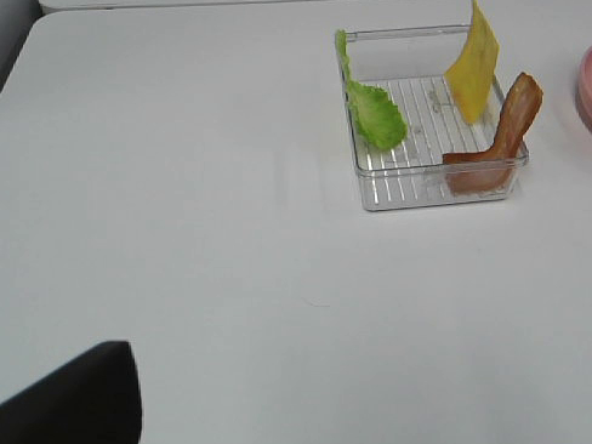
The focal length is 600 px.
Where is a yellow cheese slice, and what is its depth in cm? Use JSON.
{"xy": [468, 78], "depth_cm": 55.3}
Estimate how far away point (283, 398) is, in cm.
37.4
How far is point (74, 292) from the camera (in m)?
0.423
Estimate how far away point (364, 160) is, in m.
0.517
